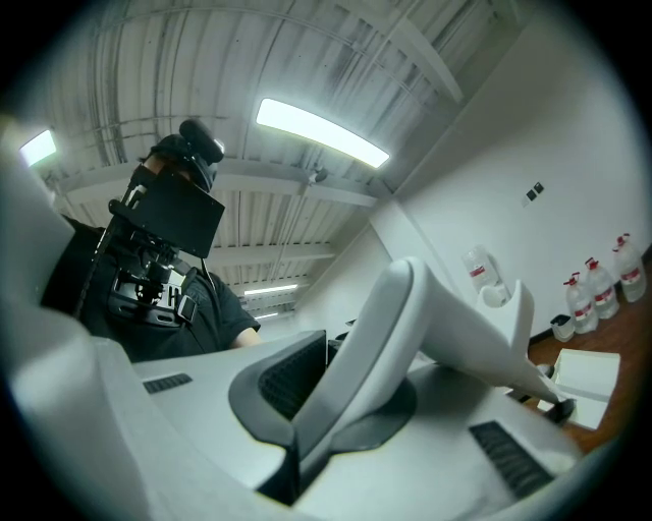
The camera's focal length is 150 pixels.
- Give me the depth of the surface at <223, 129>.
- 1.08 m
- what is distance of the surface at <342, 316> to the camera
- 3.52 m
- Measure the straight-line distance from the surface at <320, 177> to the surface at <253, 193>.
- 1.11 m
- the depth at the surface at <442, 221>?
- 1.60 m
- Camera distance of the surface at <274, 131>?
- 1.29 m
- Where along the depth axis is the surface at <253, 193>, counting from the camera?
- 1.90 m
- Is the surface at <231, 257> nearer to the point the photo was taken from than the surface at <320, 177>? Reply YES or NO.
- NO
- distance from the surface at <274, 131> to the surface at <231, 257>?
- 2.16 m
